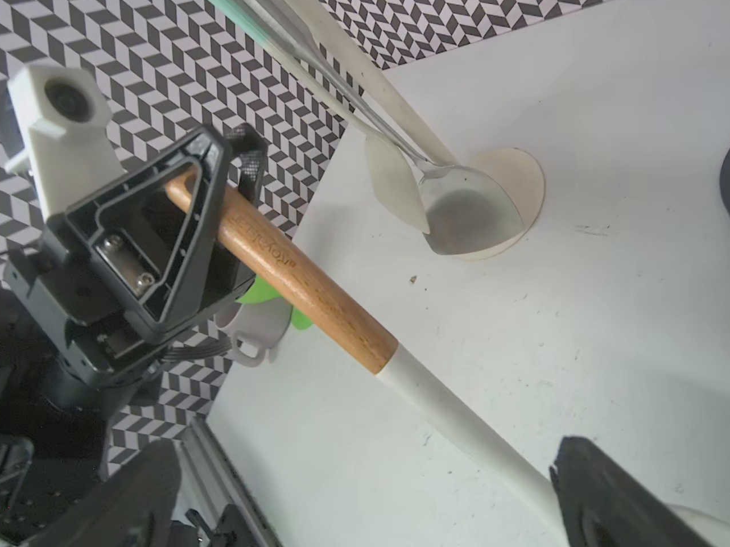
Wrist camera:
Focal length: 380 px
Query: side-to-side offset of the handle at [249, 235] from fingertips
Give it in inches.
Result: Roughly 1.6 in left for the handle at [249, 235].
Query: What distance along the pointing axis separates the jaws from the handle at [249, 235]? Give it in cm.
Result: 7.8 cm more.
